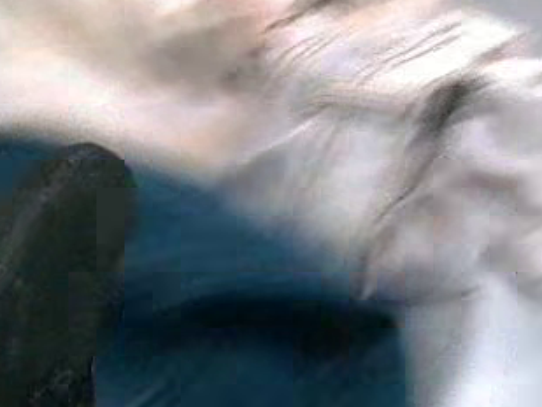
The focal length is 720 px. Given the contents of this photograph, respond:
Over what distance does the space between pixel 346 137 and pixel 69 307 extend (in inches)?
8.16

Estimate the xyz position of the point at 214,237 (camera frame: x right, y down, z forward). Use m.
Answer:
(-0.018, 0.011, 0.230)

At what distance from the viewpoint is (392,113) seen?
0.271 m

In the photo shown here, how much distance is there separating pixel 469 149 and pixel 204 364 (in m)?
0.169

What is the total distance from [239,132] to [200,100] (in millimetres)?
21

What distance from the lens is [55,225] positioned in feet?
0.261

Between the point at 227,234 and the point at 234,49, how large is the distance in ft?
0.312

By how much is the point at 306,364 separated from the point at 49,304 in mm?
169

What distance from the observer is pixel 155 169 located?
9.67 inches

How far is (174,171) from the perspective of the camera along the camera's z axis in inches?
9.85

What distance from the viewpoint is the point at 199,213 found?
0.236 meters

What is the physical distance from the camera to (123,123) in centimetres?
26.3

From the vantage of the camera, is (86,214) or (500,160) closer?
(86,214)

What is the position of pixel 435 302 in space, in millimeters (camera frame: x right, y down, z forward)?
(69, 41, 303)

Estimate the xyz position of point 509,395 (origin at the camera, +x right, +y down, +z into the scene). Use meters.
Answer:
(0.087, 0.070, 0.264)

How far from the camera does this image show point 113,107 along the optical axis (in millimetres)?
268

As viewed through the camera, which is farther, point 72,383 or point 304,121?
point 304,121

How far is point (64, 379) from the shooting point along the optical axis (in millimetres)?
77

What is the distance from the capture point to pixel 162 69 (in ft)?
0.938

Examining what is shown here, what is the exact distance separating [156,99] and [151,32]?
0.030m

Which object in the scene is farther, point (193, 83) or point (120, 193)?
point (193, 83)
